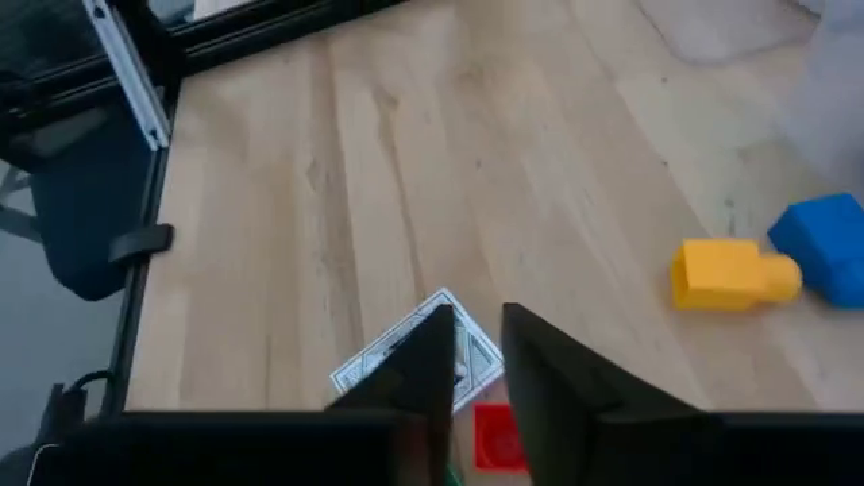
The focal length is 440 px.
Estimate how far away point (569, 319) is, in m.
0.27
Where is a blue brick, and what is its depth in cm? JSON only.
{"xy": [817, 231], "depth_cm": 23.4}
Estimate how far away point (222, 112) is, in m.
0.45
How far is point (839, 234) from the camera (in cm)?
23.0
